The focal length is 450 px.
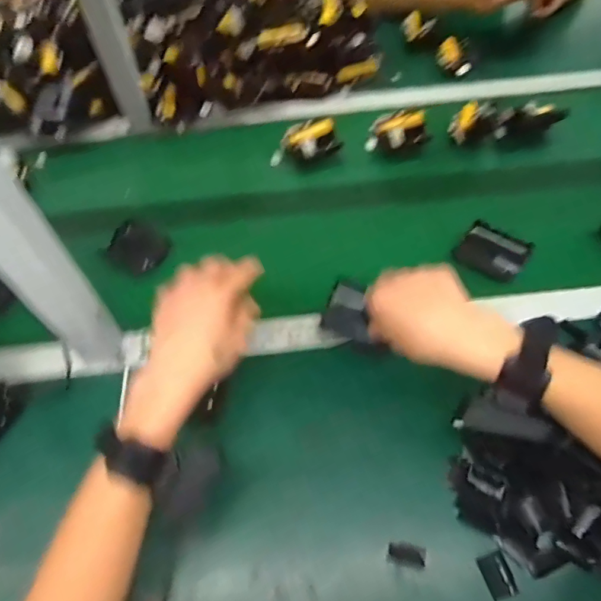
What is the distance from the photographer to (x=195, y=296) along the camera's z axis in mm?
424

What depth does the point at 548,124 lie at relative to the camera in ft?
2.29

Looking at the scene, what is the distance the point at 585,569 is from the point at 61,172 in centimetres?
92.2

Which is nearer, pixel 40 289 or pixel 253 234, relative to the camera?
pixel 40 289

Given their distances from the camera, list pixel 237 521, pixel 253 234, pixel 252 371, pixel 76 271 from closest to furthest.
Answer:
pixel 76 271 → pixel 237 521 → pixel 252 371 → pixel 253 234

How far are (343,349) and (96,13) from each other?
1.806 feet

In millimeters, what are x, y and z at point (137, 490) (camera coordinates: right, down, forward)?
(-128, 149, 355)

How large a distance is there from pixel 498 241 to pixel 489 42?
51.5 cm

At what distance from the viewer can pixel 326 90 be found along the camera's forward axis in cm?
78.9

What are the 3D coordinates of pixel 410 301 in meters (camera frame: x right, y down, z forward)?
(0.100, 0.001, 0.416)

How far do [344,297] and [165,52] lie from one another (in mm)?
540

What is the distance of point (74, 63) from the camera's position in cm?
72.7

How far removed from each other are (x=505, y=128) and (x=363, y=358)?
44.6cm

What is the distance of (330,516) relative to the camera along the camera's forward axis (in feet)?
1.66

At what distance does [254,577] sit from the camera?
1.354 ft

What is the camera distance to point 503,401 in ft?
1.27

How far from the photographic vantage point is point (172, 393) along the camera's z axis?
372 mm

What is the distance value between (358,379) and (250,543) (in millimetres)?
213

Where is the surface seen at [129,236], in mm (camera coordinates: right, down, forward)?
(-234, -88, 613)

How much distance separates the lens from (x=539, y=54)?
1.09 meters

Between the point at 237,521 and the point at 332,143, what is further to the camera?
the point at 332,143

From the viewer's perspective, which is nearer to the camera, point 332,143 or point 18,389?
point 18,389

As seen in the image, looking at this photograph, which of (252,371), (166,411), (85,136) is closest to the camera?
(166,411)
